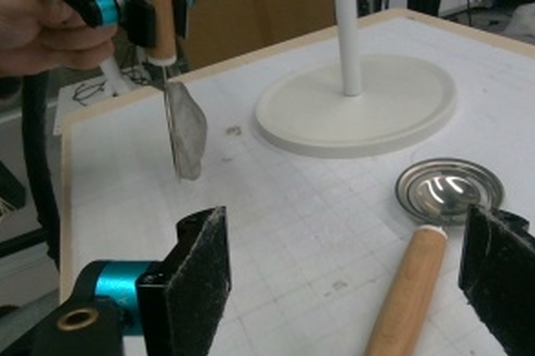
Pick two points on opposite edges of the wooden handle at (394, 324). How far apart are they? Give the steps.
Physical size ~ 2.1 cm
Endpoints: (379, 318), (418, 333)
Size in pixels = sqrt((418 - 379)**2 + (333 - 318)**2) = 42 px
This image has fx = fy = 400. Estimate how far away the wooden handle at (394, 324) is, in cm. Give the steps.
Depth = focal length * physical size / size in pixels = 400 * 2.1 / 42 = 20.0 cm
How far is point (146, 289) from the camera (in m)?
0.068
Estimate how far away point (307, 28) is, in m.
1.854
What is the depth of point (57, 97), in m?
2.349
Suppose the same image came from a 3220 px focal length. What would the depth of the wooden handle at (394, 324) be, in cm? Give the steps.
Depth = focal length * physical size / size in pixels = 3220 * 2.1 / 42 = 161.0 cm
